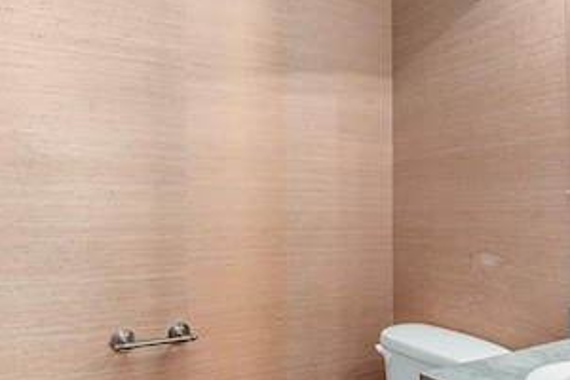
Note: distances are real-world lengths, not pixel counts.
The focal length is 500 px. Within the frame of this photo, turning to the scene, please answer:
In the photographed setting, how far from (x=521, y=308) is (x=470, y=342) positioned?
19 centimetres

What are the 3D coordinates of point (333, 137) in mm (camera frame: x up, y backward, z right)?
(194, -1884, 189)

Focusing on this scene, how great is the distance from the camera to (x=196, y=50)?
1.66m

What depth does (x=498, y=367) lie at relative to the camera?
1.06 meters

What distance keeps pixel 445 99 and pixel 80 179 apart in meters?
1.23

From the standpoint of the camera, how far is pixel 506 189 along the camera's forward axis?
1487mm

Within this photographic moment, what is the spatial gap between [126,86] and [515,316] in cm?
137

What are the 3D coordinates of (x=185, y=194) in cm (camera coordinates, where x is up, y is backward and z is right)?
(-2, -162, -32)

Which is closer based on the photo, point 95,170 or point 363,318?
point 95,170

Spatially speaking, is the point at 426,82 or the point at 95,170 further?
the point at 426,82

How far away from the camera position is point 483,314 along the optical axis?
1551 millimetres

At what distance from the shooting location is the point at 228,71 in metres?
1.71

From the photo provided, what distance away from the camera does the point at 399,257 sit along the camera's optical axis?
1939 mm

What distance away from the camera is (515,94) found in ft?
4.83

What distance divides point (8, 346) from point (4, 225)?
0.34 meters

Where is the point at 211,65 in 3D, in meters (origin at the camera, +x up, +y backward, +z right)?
(0.41, -1.69, -0.24)

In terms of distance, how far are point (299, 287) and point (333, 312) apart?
18 centimetres

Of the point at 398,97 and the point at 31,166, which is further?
the point at 398,97

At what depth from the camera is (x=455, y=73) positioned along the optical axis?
170 centimetres

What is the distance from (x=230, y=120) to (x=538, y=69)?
37.9 inches

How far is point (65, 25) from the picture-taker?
149 centimetres
